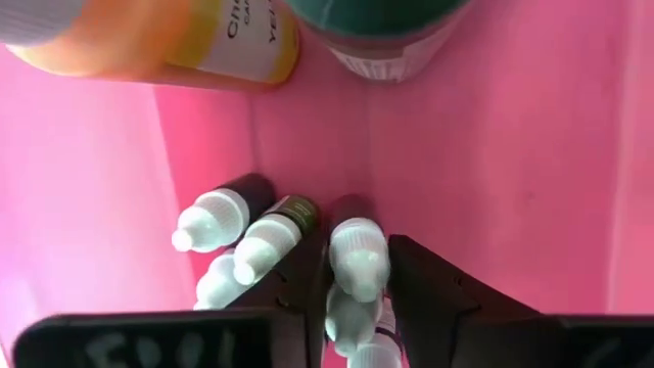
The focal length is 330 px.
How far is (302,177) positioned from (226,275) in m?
0.055

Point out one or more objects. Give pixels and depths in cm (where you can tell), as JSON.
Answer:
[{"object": "larger orange-yellow bottle", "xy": [152, 41]}, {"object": "whitish cap", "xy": [358, 268], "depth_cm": 8.5}, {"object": "tiny food coloring bottle", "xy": [356, 245], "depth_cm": 8.7}]

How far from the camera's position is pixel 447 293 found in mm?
65

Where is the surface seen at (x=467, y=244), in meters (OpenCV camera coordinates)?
(0.055, 0.023, 0.132)

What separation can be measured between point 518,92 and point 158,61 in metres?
0.119

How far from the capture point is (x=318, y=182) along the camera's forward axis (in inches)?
5.55

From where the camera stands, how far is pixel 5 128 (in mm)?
169

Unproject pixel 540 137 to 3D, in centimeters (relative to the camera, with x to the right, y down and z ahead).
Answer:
(7.9, -1.9, 12.3)

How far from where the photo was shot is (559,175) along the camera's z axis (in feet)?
0.403

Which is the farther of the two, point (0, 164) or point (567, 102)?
point (0, 164)

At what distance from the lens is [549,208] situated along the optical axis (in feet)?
0.409

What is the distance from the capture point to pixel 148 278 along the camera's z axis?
0.537 feet

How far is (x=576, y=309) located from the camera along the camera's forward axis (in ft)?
0.417

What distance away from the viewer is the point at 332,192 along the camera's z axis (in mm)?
140

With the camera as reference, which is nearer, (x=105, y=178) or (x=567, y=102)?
(x=567, y=102)

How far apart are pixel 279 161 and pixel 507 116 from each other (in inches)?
3.62

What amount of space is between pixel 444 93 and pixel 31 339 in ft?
0.428

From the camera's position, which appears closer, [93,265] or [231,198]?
[231,198]
